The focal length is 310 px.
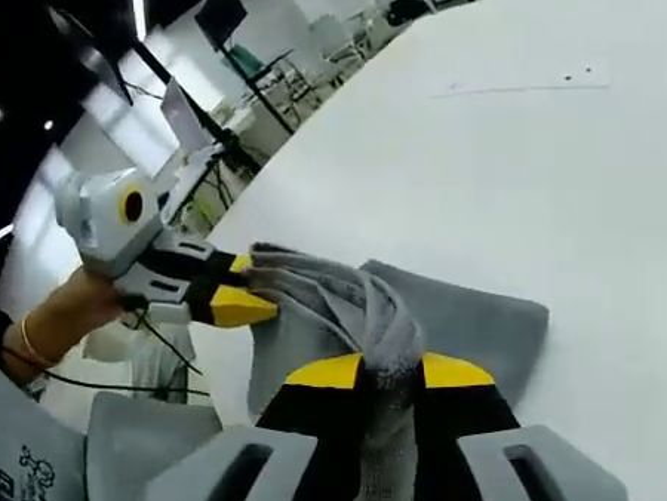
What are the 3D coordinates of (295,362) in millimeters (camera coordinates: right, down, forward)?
(-26, 73, 195)

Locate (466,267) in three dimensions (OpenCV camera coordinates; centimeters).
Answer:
(11.0, 1.6, 24.5)

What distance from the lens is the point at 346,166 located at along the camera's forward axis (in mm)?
494

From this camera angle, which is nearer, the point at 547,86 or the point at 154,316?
the point at 154,316

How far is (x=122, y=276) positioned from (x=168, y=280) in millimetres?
41

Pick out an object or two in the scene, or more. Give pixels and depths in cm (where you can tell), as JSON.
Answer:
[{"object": "towel", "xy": [461, 314], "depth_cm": 20.9}, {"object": "table", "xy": [661, 166]}]

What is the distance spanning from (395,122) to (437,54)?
0.868ft

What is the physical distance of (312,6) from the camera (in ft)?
11.327

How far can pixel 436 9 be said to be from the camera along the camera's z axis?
1.825 meters

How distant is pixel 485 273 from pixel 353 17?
4064mm

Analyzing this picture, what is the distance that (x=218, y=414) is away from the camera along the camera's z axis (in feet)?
1.133

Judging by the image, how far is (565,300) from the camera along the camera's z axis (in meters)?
0.171

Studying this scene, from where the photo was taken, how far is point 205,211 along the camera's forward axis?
3.109 meters

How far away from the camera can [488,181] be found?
27.9cm

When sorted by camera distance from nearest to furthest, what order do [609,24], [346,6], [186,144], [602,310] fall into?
[602,310], [609,24], [186,144], [346,6]

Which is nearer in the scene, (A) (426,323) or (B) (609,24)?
(A) (426,323)

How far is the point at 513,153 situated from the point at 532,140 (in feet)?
0.091

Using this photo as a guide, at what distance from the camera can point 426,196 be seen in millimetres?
329
